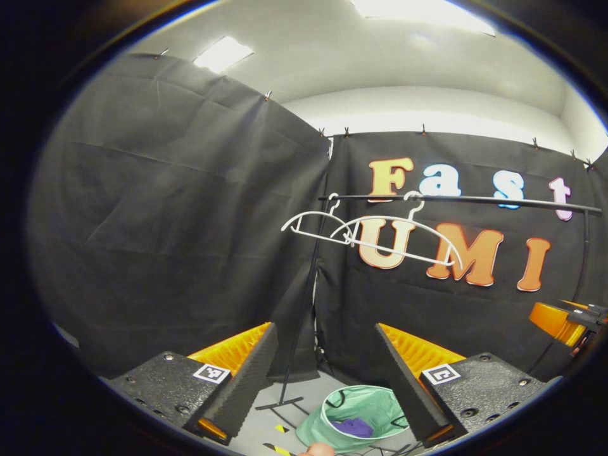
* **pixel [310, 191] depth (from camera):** 1204 mm
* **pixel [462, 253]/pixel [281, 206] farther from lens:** pixel [281, 206]
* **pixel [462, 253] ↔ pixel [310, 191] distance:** 924 mm
